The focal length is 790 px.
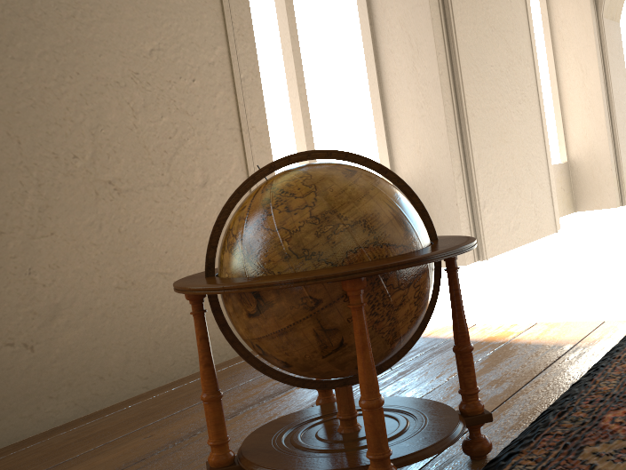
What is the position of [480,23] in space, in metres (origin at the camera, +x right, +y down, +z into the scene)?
(2.48, -3.12, 11.56)

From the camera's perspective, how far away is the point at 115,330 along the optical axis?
5.66 m

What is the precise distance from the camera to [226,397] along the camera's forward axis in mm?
5281

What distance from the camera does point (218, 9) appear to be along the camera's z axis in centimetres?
686

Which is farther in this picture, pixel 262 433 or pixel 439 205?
pixel 439 205

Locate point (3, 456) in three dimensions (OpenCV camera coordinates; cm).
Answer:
(-182, 130, 468)

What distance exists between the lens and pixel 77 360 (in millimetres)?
5373

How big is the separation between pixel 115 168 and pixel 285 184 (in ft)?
9.87

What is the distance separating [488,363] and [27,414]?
9.74 feet

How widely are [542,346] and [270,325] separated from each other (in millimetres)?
2947

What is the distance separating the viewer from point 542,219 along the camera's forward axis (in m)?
12.9

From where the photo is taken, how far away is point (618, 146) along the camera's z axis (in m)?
17.2

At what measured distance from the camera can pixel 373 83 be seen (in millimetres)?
10994

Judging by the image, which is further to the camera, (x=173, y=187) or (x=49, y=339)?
(x=173, y=187)

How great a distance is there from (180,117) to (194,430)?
2754 millimetres

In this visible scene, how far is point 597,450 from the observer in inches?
129

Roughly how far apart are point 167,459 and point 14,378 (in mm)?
1426

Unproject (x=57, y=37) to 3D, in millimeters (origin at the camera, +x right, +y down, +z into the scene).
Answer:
(-1770, -1365, 5471)

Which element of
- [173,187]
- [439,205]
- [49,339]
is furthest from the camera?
[439,205]

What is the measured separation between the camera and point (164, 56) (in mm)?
6284

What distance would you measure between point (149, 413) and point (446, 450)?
2285mm

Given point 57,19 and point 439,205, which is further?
point 439,205

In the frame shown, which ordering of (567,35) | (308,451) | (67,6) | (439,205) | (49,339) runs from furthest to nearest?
(567,35), (439,205), (67,6), (49,339), (308,451)
